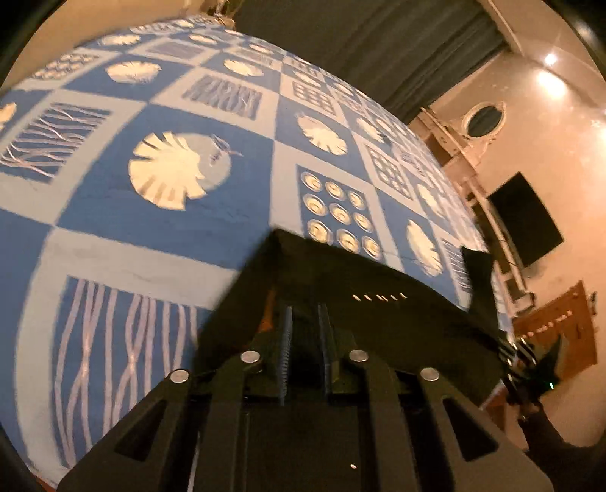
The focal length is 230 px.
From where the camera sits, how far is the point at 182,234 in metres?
0.199

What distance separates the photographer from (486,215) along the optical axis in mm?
1709

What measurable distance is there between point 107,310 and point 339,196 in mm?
352

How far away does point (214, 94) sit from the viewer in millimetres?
350

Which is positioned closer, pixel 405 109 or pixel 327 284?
pixel 327 284

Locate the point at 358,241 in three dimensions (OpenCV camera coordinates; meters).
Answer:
(0.080, -0.017, 0.336)

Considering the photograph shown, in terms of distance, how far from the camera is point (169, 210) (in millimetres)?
202

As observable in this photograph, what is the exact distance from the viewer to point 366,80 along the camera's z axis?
2.246m

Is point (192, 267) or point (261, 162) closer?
point (192, 267)

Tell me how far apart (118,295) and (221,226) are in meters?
0.124

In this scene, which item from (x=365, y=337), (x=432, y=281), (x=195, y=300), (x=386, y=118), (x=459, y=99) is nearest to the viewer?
(x=195, y=300)

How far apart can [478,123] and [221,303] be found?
11.681ft

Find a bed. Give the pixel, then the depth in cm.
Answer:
[113,235], 15.6 cm

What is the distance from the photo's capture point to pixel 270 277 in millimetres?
219

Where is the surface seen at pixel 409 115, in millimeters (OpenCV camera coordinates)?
(1523, -1977, 2670)

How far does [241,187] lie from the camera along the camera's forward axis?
0.269m

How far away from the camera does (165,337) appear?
14.7 centimetres

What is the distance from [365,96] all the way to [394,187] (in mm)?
1095
